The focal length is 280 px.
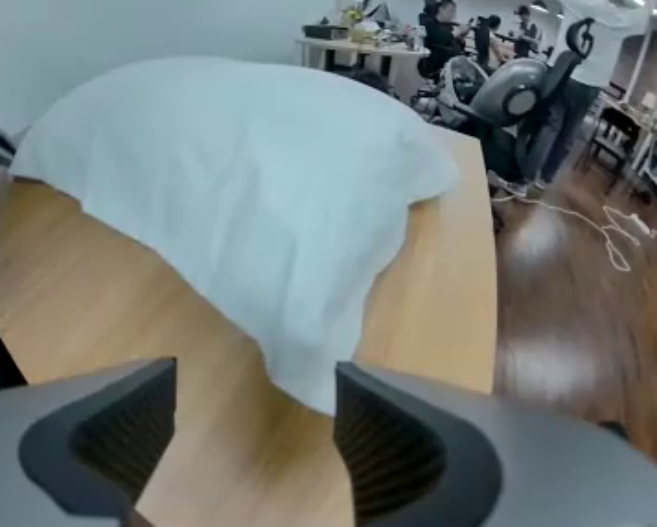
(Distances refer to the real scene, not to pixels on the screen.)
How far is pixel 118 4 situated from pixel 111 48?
23.1 cm

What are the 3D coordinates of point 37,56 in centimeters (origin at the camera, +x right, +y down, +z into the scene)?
(-110.1, -81.4, 51.5)

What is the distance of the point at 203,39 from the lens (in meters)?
1.322

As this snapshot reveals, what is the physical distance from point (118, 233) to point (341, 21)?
363.1 cm

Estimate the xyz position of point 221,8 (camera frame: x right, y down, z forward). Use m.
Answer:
(-0.627, -1.738, 1.325)

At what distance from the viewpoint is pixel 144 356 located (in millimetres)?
205

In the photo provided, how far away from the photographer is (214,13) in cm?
129.4

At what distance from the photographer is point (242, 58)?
176.3 cm

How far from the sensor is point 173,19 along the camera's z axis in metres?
1.048

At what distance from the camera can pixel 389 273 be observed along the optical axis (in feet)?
1.040

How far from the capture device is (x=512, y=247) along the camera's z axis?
1.608m

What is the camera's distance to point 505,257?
1551mm

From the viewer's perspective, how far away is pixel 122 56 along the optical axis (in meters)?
0.884

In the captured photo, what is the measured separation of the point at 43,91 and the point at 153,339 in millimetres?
1308

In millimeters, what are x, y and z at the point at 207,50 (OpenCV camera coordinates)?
(-743, -1426, 1402)

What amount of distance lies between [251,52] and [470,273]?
2.413 metres
